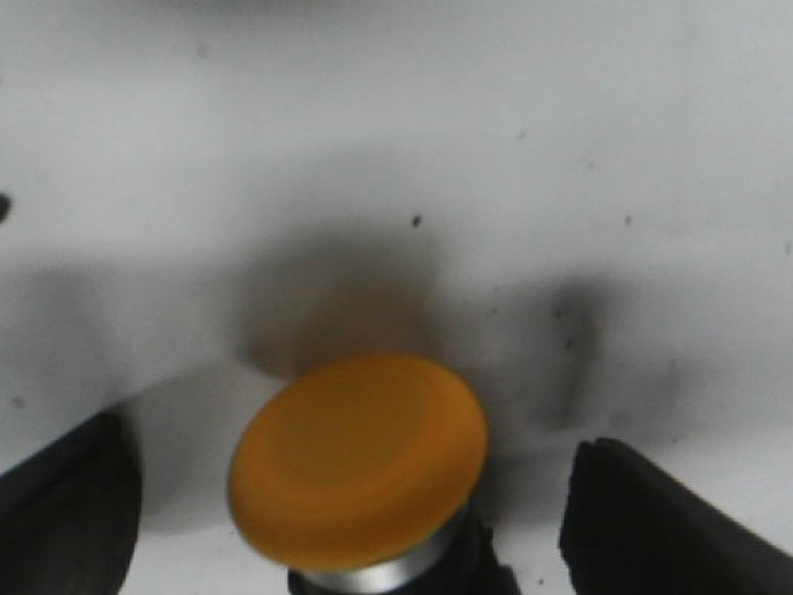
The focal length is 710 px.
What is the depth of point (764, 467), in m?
0.14
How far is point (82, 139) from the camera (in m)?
0.10
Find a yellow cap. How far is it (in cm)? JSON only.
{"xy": [359, 460], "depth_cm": 9.8}
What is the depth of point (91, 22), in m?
0.09
